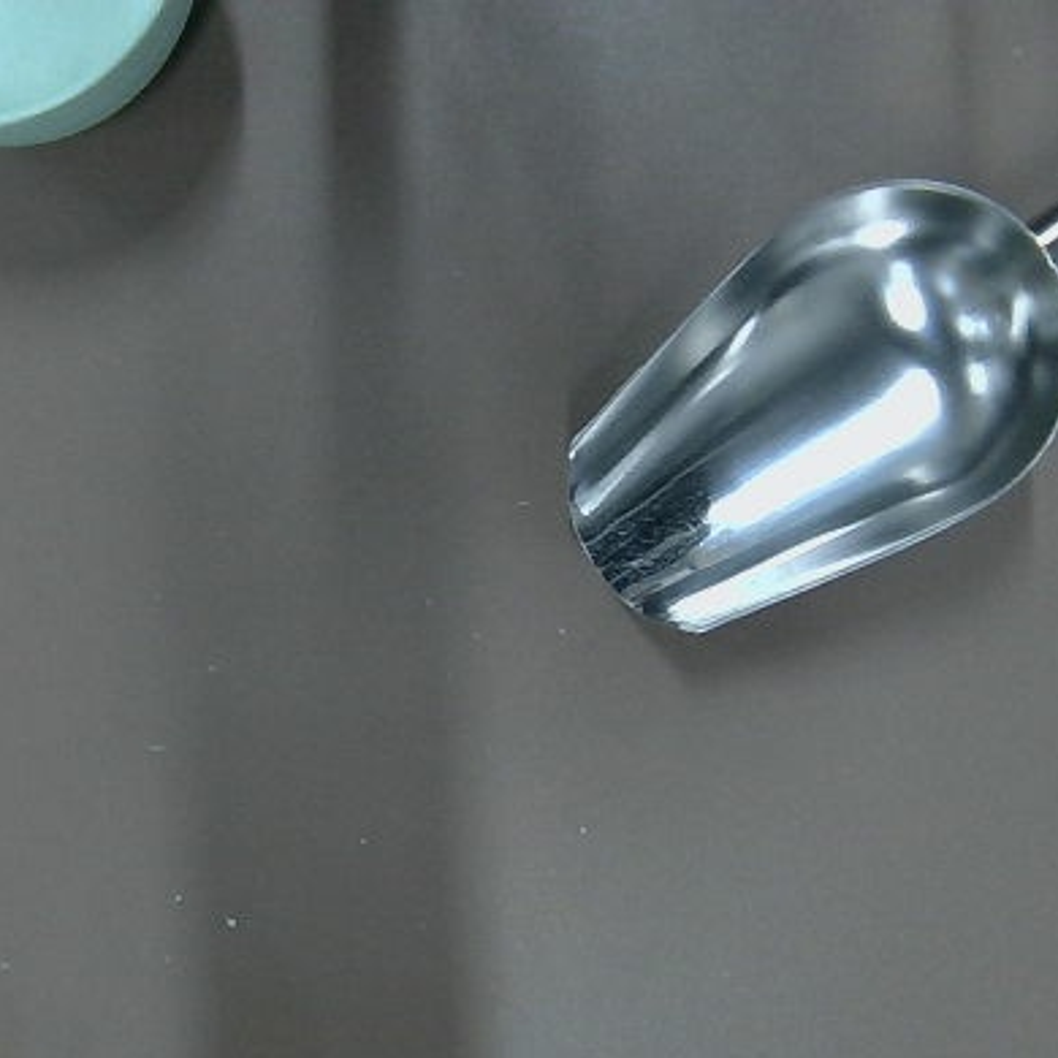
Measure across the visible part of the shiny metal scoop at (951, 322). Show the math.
Actual size ≈ 9.2 cm
Endpoints: (882, 184), (1026, 473)
Apparent size = √((1026 - 882)² + (473 - 184)²) = 323 px
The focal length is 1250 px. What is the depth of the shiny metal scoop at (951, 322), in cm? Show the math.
Depth = focal length × actual size / apparent size = 1250 × 9.2 / 323 = 35.6 cm
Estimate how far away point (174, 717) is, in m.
0.41
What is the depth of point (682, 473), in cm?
37.4
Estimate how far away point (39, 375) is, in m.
0.42
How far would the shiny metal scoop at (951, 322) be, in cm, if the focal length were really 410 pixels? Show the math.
Depth = focal length × actual size / apparent size = 410 × 9.2 / 323 = 11.7 cm
